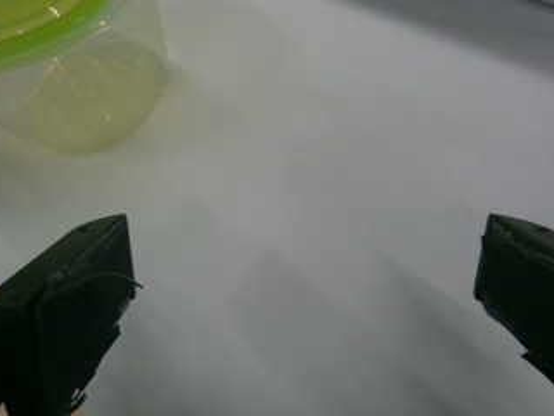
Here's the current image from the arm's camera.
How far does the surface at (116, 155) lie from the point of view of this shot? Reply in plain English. Relative to the camera, the surface at (116, 155) sits at a depth of 0.163 m.
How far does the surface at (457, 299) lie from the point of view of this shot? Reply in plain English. Relative to the camera, the surface at (457, 299) sits at a depth of 0.119 m.
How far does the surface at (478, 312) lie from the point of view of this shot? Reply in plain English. Relative to the camera, the surface at (478, 312) sits at a depth of 0.117 m.
